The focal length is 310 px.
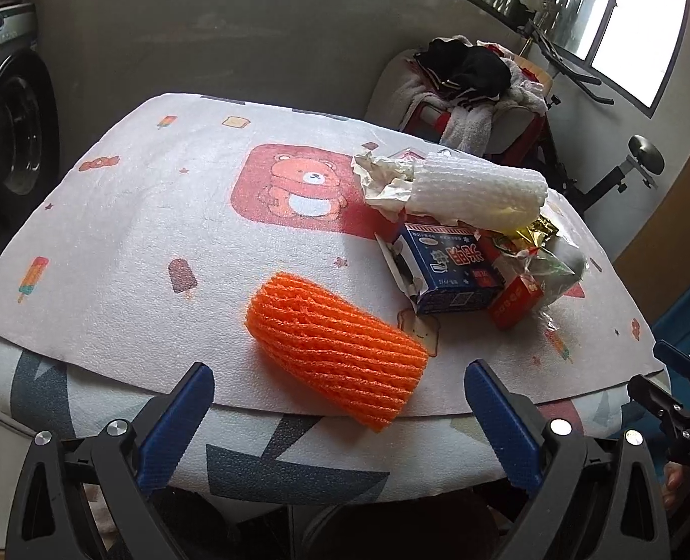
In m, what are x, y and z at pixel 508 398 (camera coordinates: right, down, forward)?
(0.055, 0.040, 0.088)

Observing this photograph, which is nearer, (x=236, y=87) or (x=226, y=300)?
(x=226, y=300)

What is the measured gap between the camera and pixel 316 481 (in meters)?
0.165

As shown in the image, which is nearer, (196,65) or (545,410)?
(545,410)

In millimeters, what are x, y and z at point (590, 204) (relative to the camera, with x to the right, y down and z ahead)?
(1138, -340, 1059)

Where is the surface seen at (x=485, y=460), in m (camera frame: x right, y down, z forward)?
(0.111, 0.142, 0.195)

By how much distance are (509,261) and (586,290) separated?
0.832 feet

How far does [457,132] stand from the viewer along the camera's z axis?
0.922 m

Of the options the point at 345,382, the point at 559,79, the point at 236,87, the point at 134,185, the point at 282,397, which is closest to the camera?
the point at 345,382

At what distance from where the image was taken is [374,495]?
170 mm

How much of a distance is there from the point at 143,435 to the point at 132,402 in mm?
130

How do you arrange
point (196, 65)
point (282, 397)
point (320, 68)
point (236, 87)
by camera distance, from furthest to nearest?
1. point (320, 68)
2. point (236, 87)
3. point (196, 65)
4. point (282, 397)

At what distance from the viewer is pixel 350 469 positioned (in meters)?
0.174

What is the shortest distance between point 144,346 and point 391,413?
0.172 meters

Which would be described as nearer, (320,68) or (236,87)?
(236,87)

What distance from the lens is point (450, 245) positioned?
0.915 feet

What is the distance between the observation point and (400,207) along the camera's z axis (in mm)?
292

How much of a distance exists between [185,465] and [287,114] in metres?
0.530

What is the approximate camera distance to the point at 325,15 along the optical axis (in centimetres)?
81.9

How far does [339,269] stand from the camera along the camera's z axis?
0.905 feet

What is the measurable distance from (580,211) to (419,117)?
0.862 meters

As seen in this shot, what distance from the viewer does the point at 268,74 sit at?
946 millimetres

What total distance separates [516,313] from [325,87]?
120.2 cm
